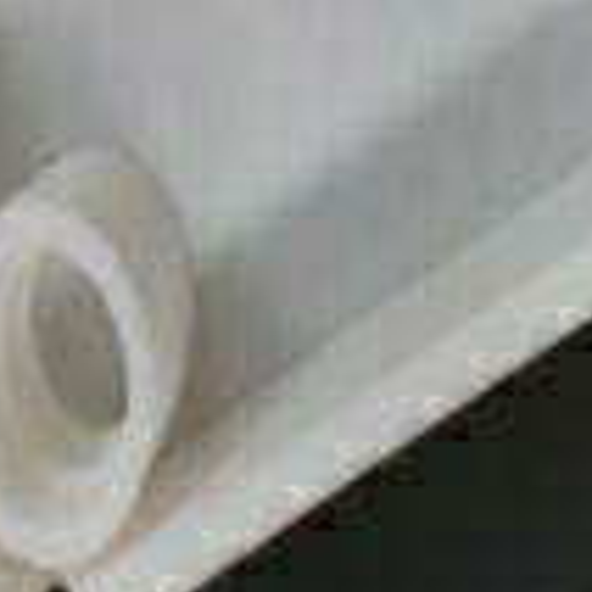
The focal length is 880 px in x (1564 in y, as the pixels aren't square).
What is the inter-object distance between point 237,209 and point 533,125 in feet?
0.18

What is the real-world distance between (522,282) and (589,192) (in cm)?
1.9

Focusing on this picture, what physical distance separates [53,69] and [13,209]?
2.8 centimetres

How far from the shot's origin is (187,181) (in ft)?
0.53

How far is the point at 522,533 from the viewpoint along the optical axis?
16.6cm

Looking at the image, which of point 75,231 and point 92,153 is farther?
point 92,153

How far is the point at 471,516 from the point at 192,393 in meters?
0.05

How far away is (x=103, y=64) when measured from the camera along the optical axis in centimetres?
16.1

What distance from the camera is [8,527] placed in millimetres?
151

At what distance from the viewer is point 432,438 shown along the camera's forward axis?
16.5cm

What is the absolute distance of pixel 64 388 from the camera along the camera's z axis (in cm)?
17.1

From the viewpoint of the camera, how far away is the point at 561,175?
6.08 inches

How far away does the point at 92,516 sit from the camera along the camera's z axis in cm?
14.9

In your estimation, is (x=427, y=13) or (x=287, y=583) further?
(x=287, y=583)

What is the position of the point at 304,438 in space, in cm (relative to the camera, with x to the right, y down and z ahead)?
(0.1, 1.3, 14.1)

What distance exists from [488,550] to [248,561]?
46 millimetres

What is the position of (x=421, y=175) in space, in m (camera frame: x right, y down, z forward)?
(0.023, -0.012, 0.157)

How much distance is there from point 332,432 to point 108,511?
0.124 ft

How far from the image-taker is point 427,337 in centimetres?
13.8

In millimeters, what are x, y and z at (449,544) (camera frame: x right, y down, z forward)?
(29, 27, 168)
